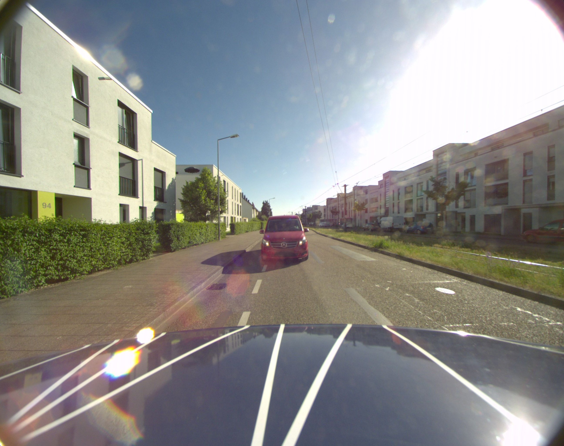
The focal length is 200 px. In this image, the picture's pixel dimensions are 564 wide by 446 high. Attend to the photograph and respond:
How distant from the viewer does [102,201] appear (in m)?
9.88

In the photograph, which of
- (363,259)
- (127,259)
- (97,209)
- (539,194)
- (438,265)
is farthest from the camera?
(539,194)

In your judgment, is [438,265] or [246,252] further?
[246,252]

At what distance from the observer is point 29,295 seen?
4136 millimetres

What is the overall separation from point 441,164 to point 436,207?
6982mm

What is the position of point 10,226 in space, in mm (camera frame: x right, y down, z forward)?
(-5079, 67, 3738)

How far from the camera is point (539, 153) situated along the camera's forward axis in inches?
762

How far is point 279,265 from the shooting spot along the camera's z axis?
7829 millimetres

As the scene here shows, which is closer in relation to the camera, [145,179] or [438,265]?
[438,265]

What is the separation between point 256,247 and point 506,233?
24.8 m

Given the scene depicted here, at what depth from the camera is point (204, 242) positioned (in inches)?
547

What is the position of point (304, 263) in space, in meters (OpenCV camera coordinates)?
(0.92, 1.66, 8.15)

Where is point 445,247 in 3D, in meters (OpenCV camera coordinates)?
(9.40, 1.42, 11.28)

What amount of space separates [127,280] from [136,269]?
1.29 meters

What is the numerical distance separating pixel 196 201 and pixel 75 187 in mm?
7774

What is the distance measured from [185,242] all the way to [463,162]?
3579 cm

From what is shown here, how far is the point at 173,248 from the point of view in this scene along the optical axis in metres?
9.73

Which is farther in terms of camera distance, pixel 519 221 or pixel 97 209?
pixel 519 221

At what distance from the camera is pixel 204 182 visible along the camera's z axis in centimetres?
1744

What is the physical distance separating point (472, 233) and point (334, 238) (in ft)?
61.2

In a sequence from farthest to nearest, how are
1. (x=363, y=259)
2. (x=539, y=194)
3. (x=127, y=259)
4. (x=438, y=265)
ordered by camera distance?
(x=539, y=194) > (x=363, y=259) > (x=127, y=259) > (x=438, y=265)

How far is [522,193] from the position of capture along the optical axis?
2071cm

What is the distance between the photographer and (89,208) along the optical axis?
9307mm
